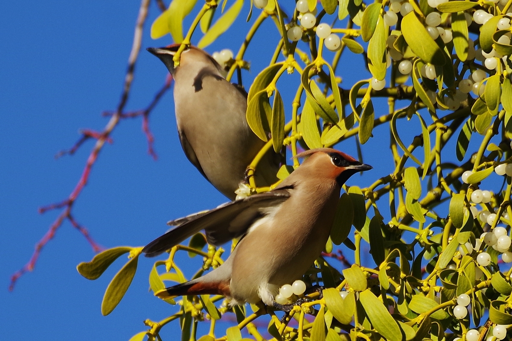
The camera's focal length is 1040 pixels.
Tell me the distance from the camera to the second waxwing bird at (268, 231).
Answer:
703 millimetres from the camera.
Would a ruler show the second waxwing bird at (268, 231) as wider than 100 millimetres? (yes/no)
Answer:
no
